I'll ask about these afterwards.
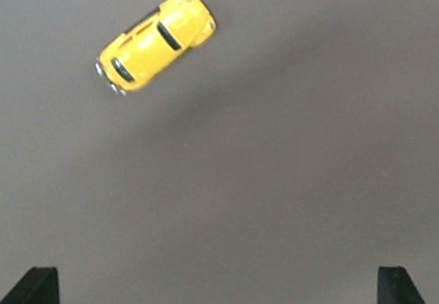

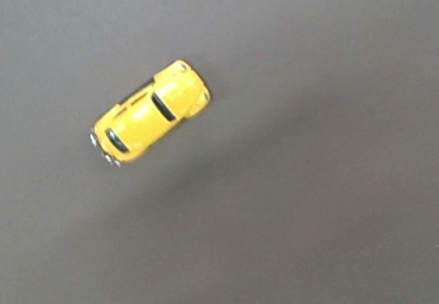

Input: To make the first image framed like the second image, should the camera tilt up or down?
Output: up
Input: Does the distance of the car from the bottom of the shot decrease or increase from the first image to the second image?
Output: decrease
